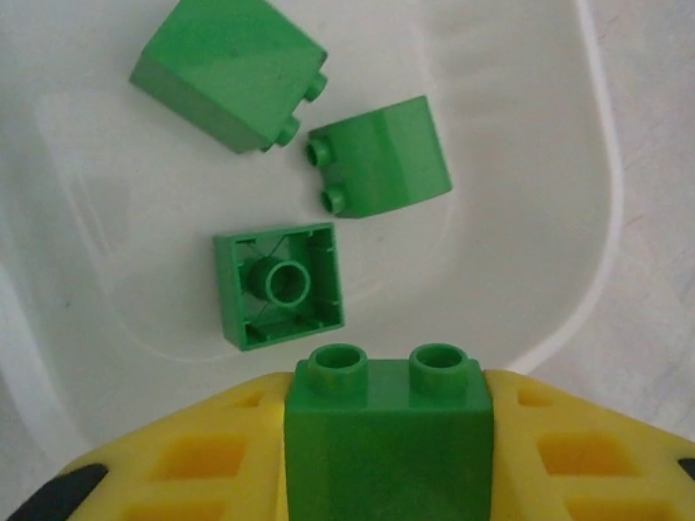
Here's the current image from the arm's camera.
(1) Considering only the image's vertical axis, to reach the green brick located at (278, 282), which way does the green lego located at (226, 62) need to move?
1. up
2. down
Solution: 2
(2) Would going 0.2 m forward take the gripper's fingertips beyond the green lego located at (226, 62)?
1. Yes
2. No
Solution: 1
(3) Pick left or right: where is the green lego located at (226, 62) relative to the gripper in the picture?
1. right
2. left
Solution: 2
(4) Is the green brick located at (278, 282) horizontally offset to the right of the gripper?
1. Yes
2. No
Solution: 2
